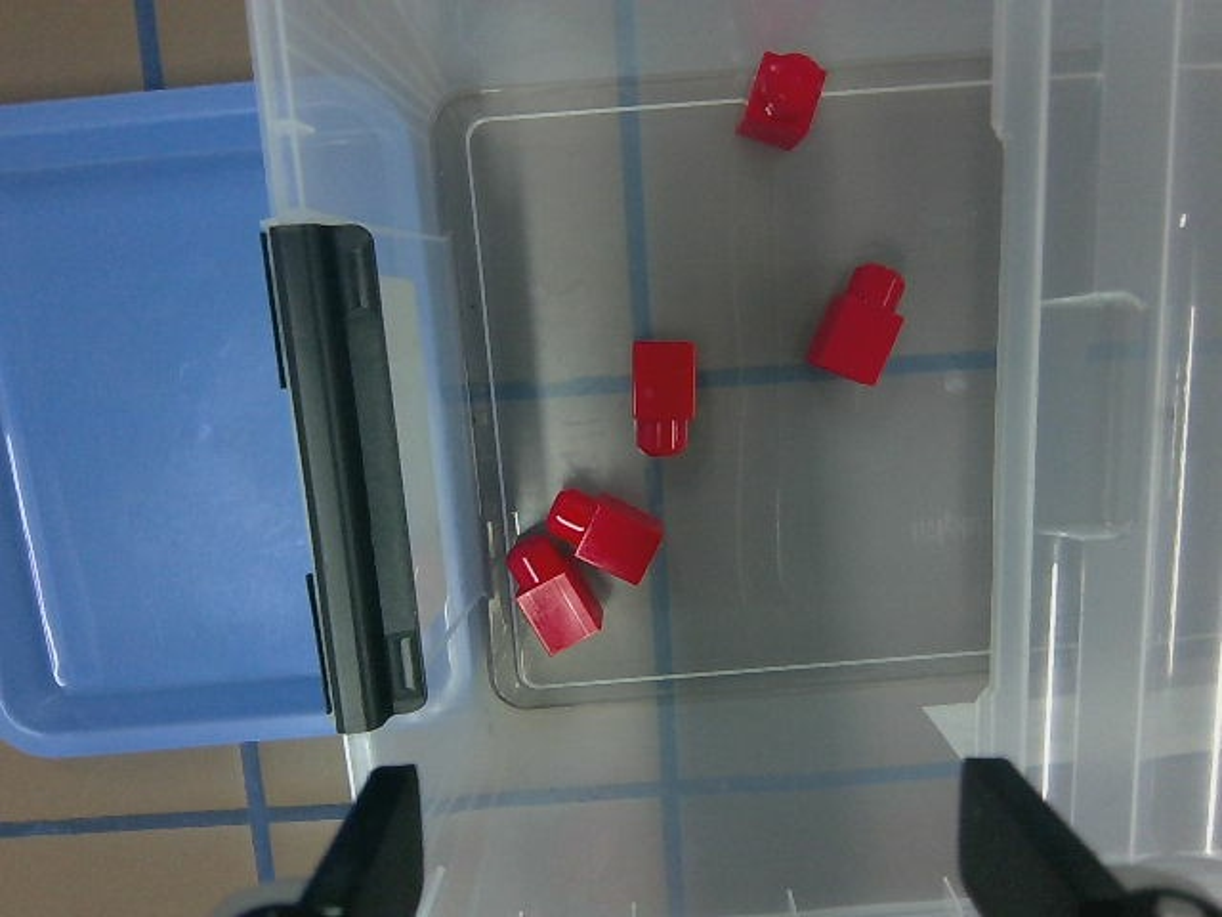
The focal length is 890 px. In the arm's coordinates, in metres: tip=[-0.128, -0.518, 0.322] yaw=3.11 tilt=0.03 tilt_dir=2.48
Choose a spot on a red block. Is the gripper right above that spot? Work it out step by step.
Red block: at (617, 539)
Spot straight below the gripper: (631, 494)
Offset right in the picture ≈ -0.008 m
Offset up in the picture ≈ -0.017 m
Picture right, in the arm's axes = (cos(yaw), sin(yaw)) = (cos(3.11), sin(3.11)) = (-1.000, 0.032)
Picture up, in the arm's axes = (-sin(yaw), cos(yaw)) = (-0.032, -1.000)
Move = offset right × picture right + offset up × picture up = -0.008 × (-1.000, 0.032) + (-0.017) × (-0.032, -1.000) = (0.009, 0.017) m
New position = tip + move = (-0.128, -0.518) + (0.009, 0.017) = (-0.119, -0.501) m
Length of the move = √(0.009² + 0.017²) = 0.019 m
Lined up (within 0.02 m)? 0.019 < 0.02, so yes
